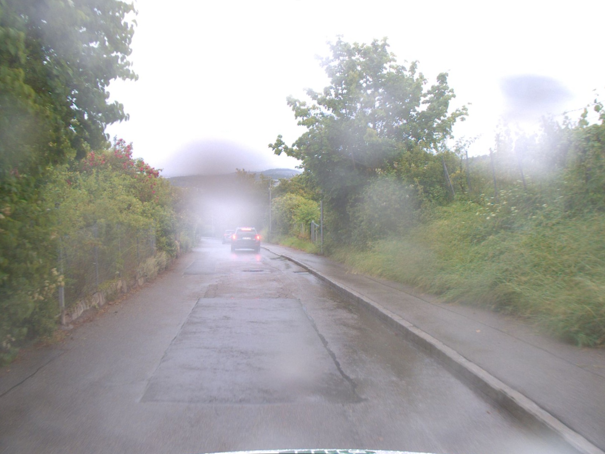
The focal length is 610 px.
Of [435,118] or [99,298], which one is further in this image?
[435,118]

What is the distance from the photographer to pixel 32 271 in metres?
6.38

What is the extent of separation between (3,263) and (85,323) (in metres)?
3.18

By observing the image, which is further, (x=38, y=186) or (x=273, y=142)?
(x=273, y=142)

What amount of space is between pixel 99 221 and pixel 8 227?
5.46 meters

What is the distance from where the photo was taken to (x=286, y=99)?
20641 millimetres

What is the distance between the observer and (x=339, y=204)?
969 inches

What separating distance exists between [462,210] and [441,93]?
8.08 m

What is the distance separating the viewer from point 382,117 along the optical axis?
22018 mm

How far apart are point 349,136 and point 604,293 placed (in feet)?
52.5

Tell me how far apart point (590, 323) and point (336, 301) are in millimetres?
5911

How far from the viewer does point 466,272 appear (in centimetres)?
1131

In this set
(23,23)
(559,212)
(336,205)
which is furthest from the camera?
(336,205)

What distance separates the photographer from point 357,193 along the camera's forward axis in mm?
22923

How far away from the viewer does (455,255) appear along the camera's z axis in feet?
42.8

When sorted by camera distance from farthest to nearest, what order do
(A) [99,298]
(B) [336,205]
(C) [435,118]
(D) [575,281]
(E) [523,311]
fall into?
(B) [336,205], (C) [435,118], (A) [99,298], (E) [523,311], (D) [575,281]

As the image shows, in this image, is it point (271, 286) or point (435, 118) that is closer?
point (271, 286)

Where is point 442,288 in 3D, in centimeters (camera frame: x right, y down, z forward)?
(272, 112, 1184)

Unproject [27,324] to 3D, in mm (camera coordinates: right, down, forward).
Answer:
(-3224, 1086, 7136)

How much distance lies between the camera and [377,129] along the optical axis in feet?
73.9

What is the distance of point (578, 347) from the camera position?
6550 millimetres

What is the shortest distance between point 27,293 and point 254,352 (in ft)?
8.58

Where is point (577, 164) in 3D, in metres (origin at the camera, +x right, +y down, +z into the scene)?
(5.18, -1.13, 11.58)
